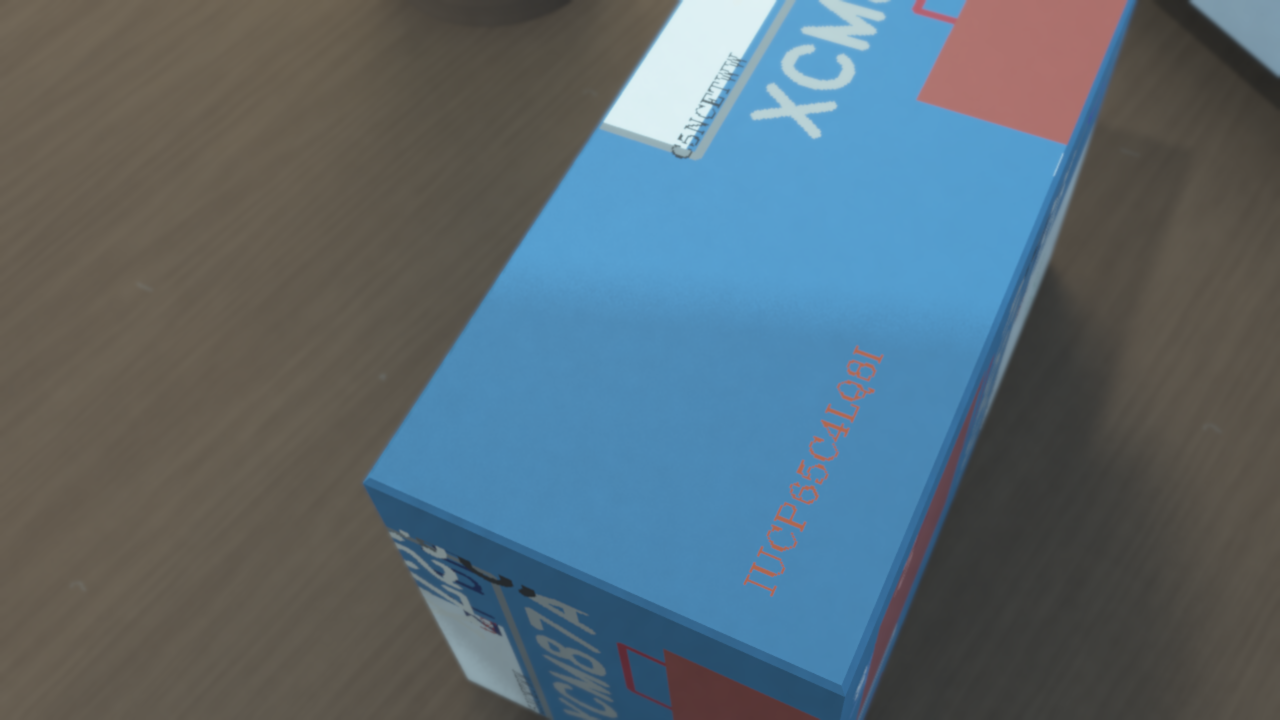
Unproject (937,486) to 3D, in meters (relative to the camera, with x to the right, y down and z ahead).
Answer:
(0.039, 0.017, 0.170)

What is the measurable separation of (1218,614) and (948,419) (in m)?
0.096

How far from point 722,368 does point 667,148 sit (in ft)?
0.126

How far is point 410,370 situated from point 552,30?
9.9 cm

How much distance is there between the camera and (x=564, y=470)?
16.2 cm

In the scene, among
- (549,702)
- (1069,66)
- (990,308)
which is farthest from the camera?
(549,702)

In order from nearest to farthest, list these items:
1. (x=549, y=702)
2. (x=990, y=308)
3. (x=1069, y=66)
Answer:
(x=990, y=308) → (x=1069, y=66) → (x=549, y=702)

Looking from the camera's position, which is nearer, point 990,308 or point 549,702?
point 990,308

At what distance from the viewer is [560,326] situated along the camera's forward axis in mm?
173

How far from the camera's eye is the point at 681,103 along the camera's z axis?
19.3 cm

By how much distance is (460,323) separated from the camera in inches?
10.59

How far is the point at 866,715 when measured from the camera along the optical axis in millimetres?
220

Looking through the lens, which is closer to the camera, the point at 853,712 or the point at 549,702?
the point at 853,712

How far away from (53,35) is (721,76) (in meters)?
0.207

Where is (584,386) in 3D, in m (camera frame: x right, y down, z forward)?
(-0.007, 0.003, 0.168)

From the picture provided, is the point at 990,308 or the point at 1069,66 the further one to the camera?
the point at 1069,66

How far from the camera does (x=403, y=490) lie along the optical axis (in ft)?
0.530

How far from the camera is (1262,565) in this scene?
0.754ft

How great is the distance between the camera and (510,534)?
0.157 metres

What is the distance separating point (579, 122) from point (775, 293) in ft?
0.443

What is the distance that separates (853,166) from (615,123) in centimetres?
3.6

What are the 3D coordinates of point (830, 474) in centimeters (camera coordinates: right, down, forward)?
(2.3, 1.4, 15.9)

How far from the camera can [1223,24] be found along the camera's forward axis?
0.894ft
